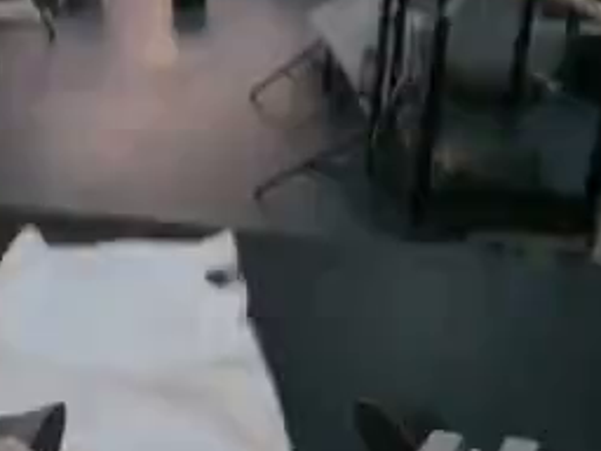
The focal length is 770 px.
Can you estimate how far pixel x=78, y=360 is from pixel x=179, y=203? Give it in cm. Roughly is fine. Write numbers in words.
Two hundred seventeen centimetres.

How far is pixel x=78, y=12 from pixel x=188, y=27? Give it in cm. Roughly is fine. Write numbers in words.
Eighty-nine centimetres.

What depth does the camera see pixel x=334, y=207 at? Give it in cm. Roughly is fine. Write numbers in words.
Two hundred sixty-four centimetres.

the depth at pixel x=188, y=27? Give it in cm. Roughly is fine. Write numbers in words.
Four hundred ninety-seven centimetres.

